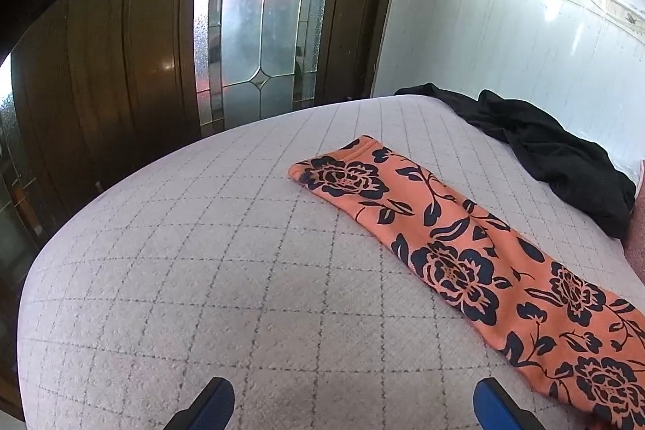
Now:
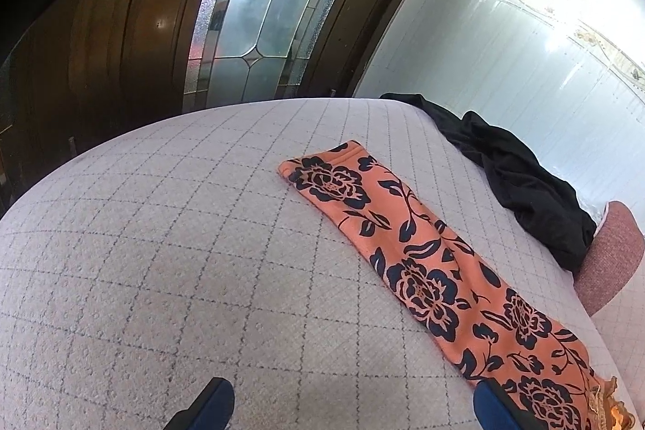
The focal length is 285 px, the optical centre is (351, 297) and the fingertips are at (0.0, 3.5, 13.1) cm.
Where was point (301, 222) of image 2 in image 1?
[315, 220]
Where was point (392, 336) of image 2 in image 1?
[422, 325]
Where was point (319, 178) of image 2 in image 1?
[331, 176]
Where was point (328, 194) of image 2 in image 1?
[341, 189]
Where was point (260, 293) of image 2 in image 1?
[272, 294]
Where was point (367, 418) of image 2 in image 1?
[395, 418]
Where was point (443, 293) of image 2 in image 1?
[478, 273]
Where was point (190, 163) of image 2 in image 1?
[202, 183]
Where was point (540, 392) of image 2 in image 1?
[600, 374]
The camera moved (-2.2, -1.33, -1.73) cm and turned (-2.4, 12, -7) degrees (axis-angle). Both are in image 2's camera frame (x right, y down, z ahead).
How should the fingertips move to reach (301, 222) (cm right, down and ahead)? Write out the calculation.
Same point in image 1: (315, 220)
Lens distortion: small
With the camera's turn undone = (315, 220) rotated by (2.4, -12, 7) degrees = (262, 195)
Disparity in x = 262 - 301 = -39 px
Pixels from centre = 262 - 351 = -89 px
Depth = (focal length · move right - pixels from centre · move ahead) / disparity = (285 · (-2.2) - (-89) · (-1.73)) / (-39) = (-627 - 153.97) / (-39) = -780.97 / (-39) = 20.0 cm
Right of the camera ≈ -3.6 cm
Down from the camera ≈ -5.5 cm
From the fingertips = (right, down, depth) - fingertips = (-3.6, -5.5, 20.0) - (0.0, 3.5, 13.1) = (-3.6, -9.0, 6.9) cm
Between the fingers? no
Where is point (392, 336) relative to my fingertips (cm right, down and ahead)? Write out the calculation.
Same point in image 1: (422, 325)
Lens distortion: small
With the camera's turn undone = (422, 325) rotated by (2.4, -12, 7) degrees = (358, 317)
Disparity in x = 358 - 392 = -34 px
Pixels from centre = 358 - 351 = 7 px
Depth = (focal length · move right - pixels from centre · move ahead) / disparity = (285 · (-2.2) - 7 · (-1.73)) / (-34) = (-627 - (-12.11)) / (-34) = -614.89 / (-34) = 18.1 cm
Right of the camera = (x - centre x) · depth / focal length = (392 - 351) · 18.1 / 285 = 2.6 cm
Down from the camera = (y - centre y) · depth / focal length = (336 - 297) · 18.1 / 285 = 2.5 cm
From the fingertips = (right, down, depth) - fingertips = (2.6, 2.5, 18.1) - (0.0, 3.5, 13.1) = (2.6, -1.0, 5.0) cm
Between the fingers? no
